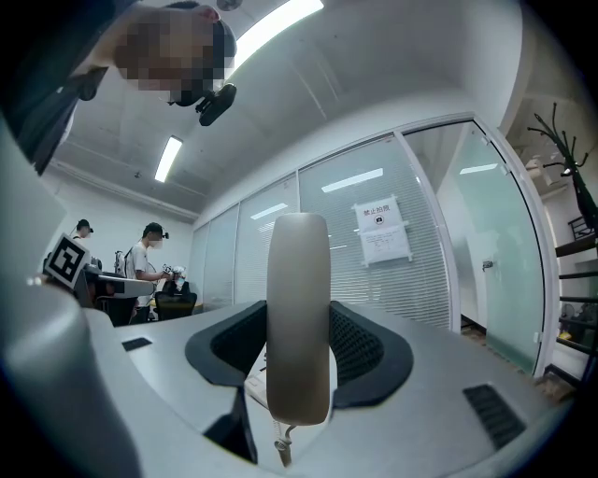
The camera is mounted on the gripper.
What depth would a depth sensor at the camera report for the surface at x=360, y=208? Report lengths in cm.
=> ~104.9cm
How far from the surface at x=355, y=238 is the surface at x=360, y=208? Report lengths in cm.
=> ~24.1cm
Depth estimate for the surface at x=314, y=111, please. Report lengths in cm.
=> ~162.0cm
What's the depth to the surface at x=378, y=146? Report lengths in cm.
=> ~106.4cm
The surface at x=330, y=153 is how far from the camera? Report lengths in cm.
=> ~131.1cm
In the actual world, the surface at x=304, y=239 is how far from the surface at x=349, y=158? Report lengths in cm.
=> ~141.8cm
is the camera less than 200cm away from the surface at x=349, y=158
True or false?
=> True
